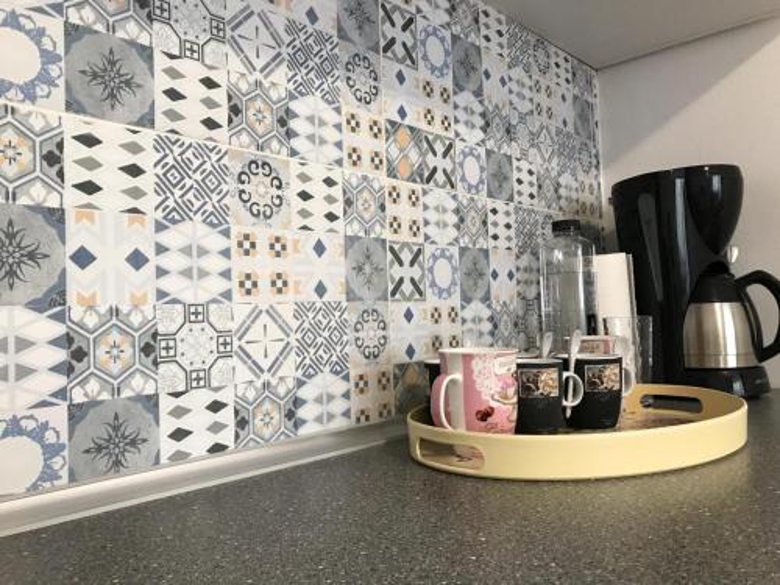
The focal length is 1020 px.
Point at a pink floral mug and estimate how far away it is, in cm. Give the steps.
Position in the image: (476, 390)
Edge pixels: (434, 421), (517, 358)
Apparent size = √((517 - 434)² + (421 - 358)²) = 104 px
Physical size ≈ 12.1 cm
Depth = focal length × physical size / apparent size = 1020 × 12.1 / 104 = 118.7 cm
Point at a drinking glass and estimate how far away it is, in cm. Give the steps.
Position in the image: (634, 343)
Edge pixels: (624, 317), (648, 382)
Apparent size = √((648 - 624)² + (382 - 317)²) = 69 px
Physical size ≈ 10.3 cm
Depth = focal length × physical size / apparent size = 1020 × 10.3 / 69 = 152.3 cm
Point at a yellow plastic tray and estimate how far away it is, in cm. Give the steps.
Position in the image: (595, 450)
Edge pixels: (414, 456), (744, 425)
Apparent size = √((744 - 414)² + (456 - 425)²) = 331 px
Physical size ≈ 36.9 cm
Depth = focal length × physical size / apparent size = 1020 × 36.9 / 331 = 113.7 cm
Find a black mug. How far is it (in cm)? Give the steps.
Position in the image: (543, 395)
Edge pixels: (535, 434), (549, 358)
Apparent size = √((549 - 535)² + (434 - 358)²) = 77 px
Physical size ≈ 9.1 cm
Depth = focal length × physical size / apparent size = 1020 × 9.1 / 77 = 120.5 cm
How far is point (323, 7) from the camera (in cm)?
132.9
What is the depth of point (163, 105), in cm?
115.1
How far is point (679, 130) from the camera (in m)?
1.837
